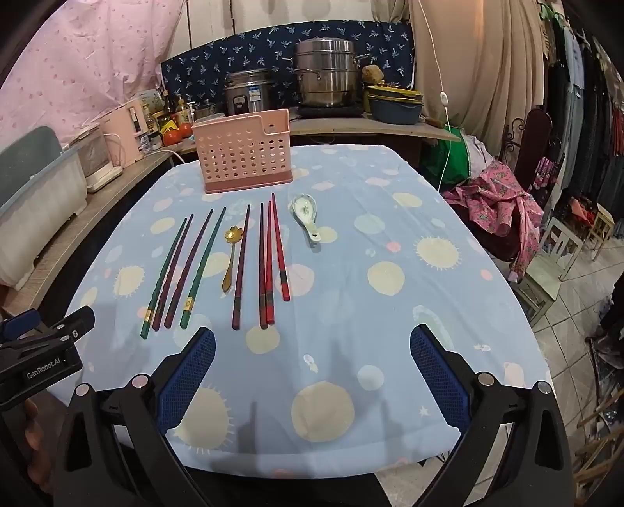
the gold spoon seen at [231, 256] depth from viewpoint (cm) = 31
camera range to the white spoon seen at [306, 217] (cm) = 36
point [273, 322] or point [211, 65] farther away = point [211, 65]
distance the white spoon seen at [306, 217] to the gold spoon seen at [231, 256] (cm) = 13
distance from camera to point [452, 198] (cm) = 91
